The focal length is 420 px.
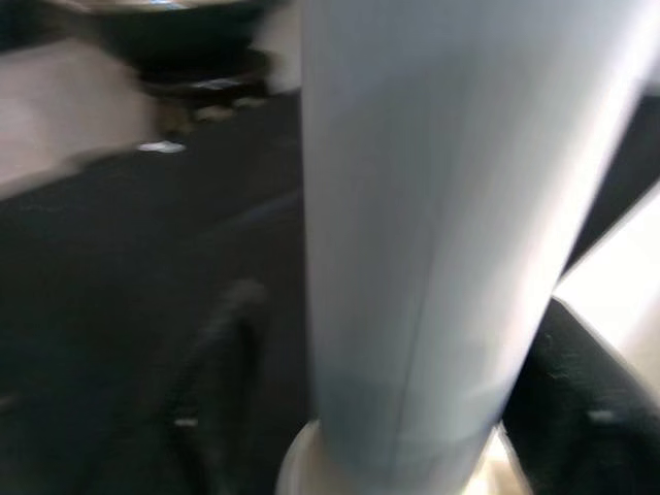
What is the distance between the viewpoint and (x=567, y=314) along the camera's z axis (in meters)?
0.069

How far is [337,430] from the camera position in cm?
7.7

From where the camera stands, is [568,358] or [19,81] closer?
[568,358]

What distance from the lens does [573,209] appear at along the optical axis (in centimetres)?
5.6

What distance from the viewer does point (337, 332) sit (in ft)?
0.215

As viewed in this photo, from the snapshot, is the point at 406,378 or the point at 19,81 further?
the point at 19,81

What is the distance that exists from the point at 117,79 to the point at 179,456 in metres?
0.950

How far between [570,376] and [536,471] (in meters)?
0.020

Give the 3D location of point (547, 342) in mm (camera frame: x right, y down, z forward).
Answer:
(34, 16, 66)

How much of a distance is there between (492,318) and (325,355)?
0.091 ft

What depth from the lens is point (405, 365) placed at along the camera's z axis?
0.062 metres

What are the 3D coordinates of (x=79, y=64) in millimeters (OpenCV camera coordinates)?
(-499, -355, 829)

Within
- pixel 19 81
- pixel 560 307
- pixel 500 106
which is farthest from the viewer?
pixel 19 81

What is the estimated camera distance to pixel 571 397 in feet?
0.198

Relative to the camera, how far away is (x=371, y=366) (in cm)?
6.5

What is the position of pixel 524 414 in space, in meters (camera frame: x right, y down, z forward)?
(0.032, 0.029, 0.069)

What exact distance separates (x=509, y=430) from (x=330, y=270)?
0.144ft

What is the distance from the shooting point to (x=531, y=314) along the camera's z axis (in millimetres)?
62

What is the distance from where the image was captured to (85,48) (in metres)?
0.828

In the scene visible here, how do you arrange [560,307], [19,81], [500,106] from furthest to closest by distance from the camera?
1. [19,81]
2. [560,307]
3. [500,106]

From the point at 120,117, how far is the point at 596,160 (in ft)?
3.129

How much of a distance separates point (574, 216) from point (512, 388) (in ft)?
0.106

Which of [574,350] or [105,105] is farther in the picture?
[105,105]
